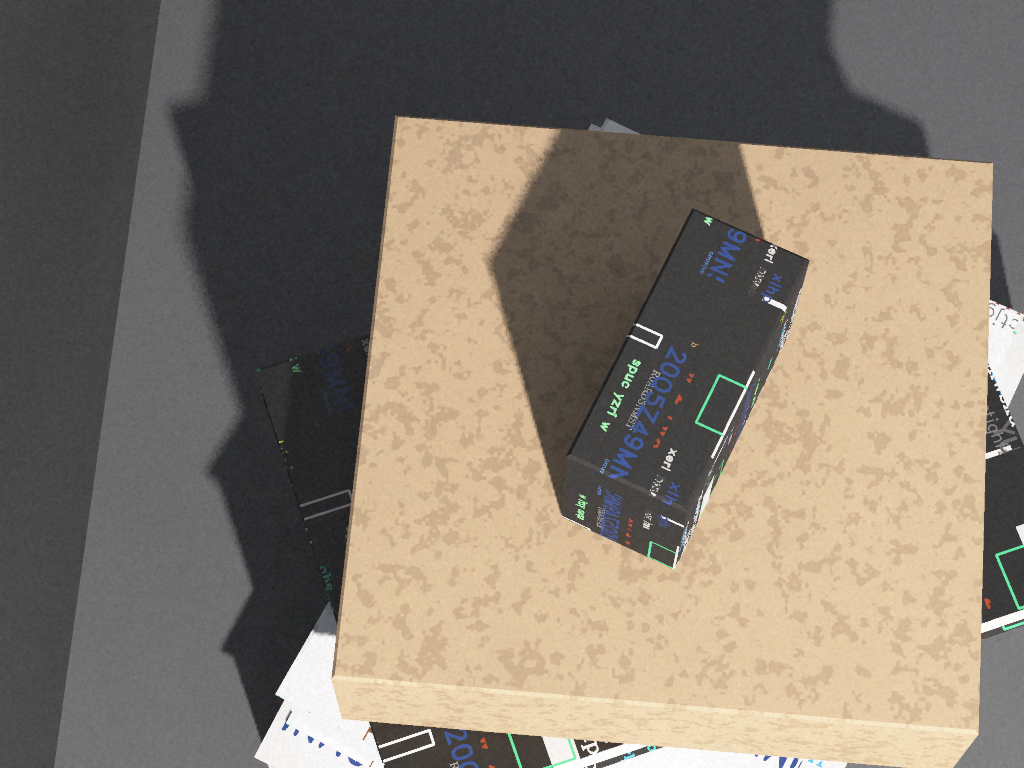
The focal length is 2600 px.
- camera depth of the spot at pixel 506,546: 24.2 in.
- range to the spot at pixel 422,749: 25.2 in.
- the box at pixel 798,516 camera distance: 24.3 in.
